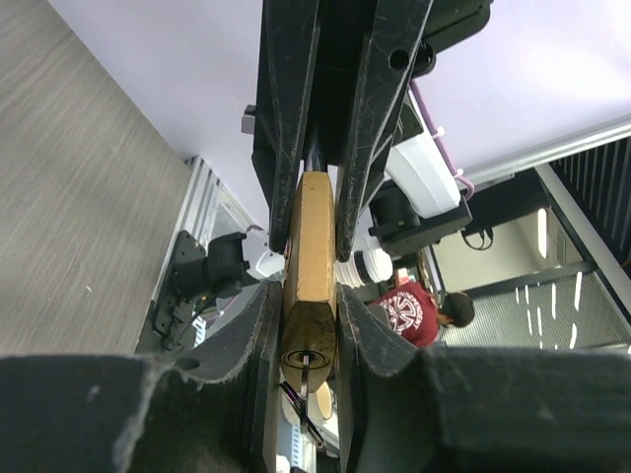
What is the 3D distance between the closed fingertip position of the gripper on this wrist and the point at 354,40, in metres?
0.104

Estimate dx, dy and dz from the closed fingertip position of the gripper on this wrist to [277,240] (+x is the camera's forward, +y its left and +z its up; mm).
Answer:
(7, 12, 17)

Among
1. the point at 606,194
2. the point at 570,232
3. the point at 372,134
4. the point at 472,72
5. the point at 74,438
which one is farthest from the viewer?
the point at 570,232

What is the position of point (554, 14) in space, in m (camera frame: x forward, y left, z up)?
(0.631, -0.393, 0.370)

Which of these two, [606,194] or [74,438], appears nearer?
[74,438]

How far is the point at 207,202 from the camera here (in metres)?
0.806

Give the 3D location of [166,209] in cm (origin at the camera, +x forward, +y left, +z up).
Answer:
(67.4, 26.3, 5.1)

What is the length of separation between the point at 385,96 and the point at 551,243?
4.793m

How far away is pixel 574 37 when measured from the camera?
660 millimetres

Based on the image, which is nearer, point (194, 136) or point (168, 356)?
point (168, 356)

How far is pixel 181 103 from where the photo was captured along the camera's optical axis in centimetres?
73.7

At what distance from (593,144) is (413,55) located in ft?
2.838

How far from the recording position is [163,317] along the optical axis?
0.578 metres

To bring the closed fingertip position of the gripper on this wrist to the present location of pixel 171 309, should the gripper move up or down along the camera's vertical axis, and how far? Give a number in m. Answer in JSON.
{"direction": "down", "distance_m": 0.092}

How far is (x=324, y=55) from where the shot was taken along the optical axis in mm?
166

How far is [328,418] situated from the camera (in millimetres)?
832

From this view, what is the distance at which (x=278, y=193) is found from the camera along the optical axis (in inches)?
6.05

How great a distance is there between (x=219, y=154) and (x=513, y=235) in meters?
4.306

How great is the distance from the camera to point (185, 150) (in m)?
0.819

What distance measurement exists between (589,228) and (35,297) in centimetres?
476.4

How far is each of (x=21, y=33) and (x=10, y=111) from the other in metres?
0.130

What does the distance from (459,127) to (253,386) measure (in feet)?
2.686

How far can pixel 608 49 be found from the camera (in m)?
0.677

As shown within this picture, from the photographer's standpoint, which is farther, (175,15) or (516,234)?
(516,234)

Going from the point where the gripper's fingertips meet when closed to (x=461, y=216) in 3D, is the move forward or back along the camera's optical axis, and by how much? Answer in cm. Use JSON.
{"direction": "forward", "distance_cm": 30.8}

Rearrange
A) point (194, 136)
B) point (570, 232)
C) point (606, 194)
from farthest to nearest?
point (570, 232) > point (606, 194) > point (194, 136)

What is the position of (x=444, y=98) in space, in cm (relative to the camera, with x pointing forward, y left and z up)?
(74.0, -24.5, 27.0)
